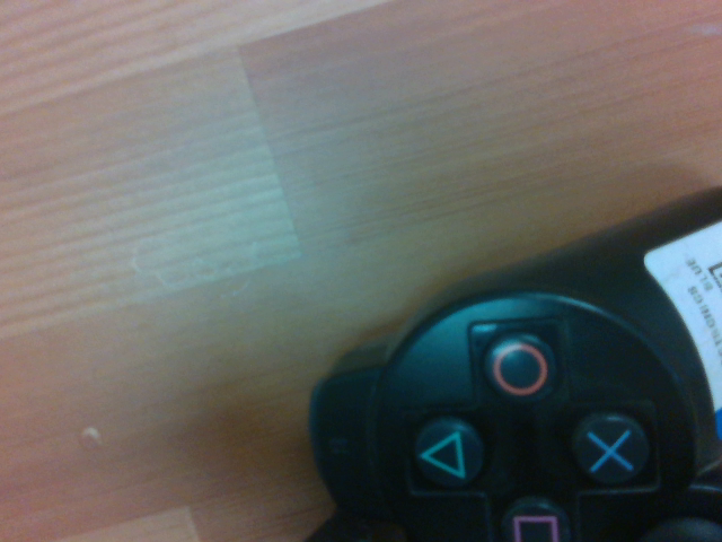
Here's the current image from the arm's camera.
Where along the depth axis is the surface at [349, 215], counting from the camera, in millimetres? Roughly is fine.
=> 140 millimetres.
Where along the depth axis is the surface at [470, 329], counting from the camera, in millimetres? Roughly is fine.
=> 103 millimetres.
Where along the depth axis is the surface at [296, 182], counting from the camera, in millimetres? Roughly is fine.
=> 137 millimetres.
